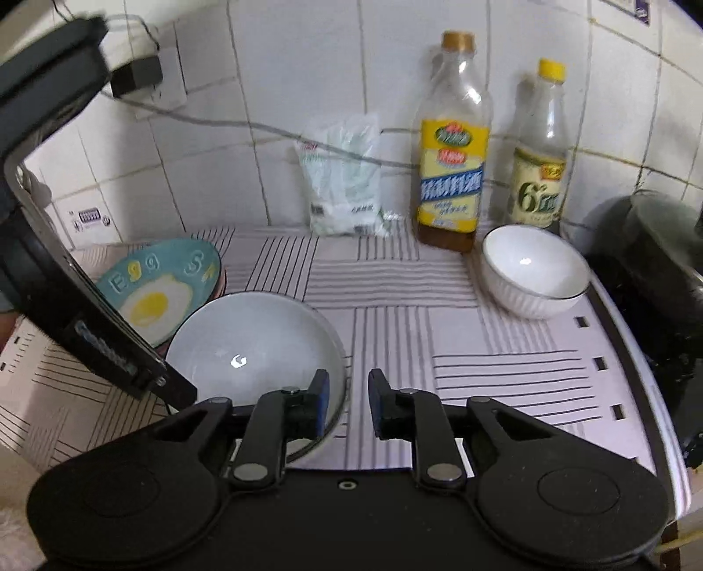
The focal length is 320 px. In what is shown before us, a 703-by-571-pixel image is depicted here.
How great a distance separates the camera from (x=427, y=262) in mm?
376

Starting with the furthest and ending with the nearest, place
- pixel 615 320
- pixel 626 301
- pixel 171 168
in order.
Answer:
pixel 171 168
pixel 626 301
pixel 615 320

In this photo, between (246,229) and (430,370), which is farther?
(246,229)

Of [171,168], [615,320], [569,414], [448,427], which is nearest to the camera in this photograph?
[448,427]

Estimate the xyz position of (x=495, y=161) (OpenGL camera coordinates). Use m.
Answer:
(0.202, 0.186, -0.377)

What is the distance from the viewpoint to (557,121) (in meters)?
0.264

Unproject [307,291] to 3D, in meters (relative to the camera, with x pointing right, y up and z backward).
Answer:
(-0.041, 0.009, -0.355)

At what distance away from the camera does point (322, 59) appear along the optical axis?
11.99 inches

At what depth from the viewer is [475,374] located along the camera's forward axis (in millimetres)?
262

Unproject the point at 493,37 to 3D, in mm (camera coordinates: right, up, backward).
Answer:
(177, 313, -264)

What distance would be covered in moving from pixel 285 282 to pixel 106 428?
0.257 m

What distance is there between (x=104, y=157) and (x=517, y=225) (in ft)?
1.926

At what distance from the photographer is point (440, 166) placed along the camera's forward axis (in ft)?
1.070

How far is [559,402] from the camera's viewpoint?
0.230 meters

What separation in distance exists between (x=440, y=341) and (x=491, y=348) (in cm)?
5.0

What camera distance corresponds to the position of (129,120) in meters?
0.338

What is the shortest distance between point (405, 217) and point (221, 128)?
0.282 m

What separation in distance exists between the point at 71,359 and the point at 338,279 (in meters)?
0.363

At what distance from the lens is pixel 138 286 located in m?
0.365

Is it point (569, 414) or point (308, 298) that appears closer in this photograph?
point (569, 414)

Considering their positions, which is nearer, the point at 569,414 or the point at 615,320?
the point at 569,414

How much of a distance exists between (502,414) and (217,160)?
445mm

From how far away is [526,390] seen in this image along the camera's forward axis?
243mm
